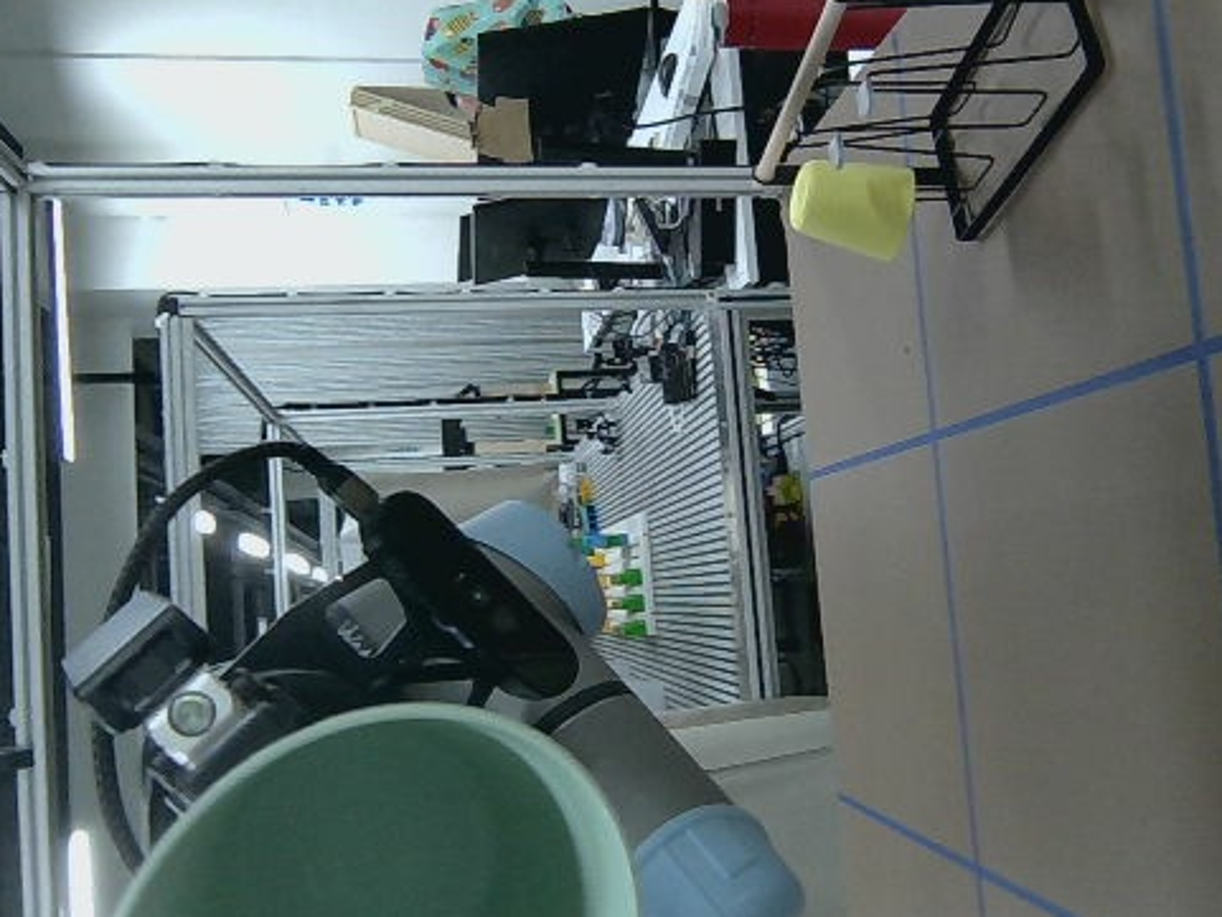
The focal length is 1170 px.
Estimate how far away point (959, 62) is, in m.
1.001
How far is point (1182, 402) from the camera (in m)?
0.730
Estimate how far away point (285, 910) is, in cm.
26.9
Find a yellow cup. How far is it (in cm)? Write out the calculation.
Position in the image: (852, 207)
Edges: (796, 185), (911, 218)
Apparent size = √((911 - 796)² + (218 - 185)²) = 120 px
Real size ≈ 9.4 cm
Depth = focal length · real size / apparent size = 1170 · 9.4 / 120 = 91.7 cm
